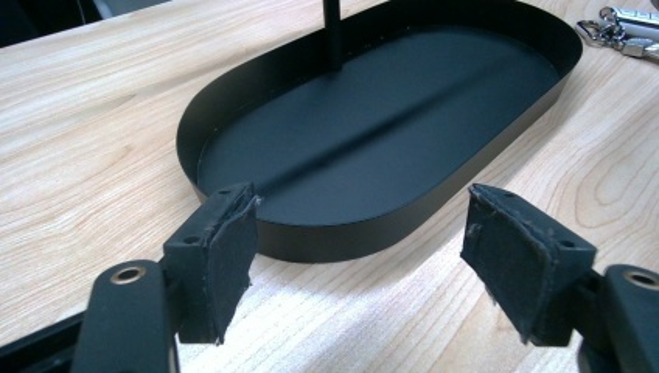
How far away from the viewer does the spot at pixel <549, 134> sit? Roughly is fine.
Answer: About 213 mm
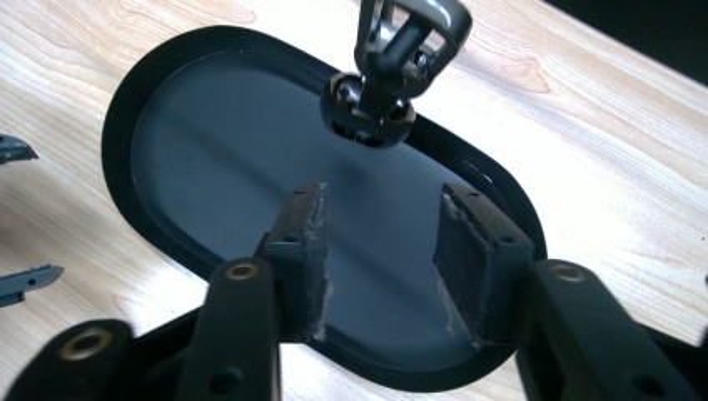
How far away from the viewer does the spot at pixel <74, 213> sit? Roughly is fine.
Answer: About 253 mm
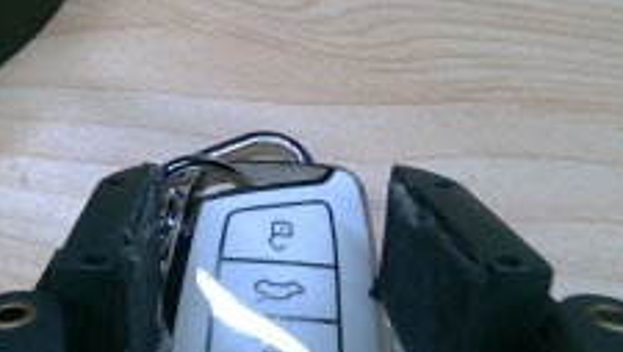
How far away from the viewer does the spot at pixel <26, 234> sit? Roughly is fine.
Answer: About 121 mm
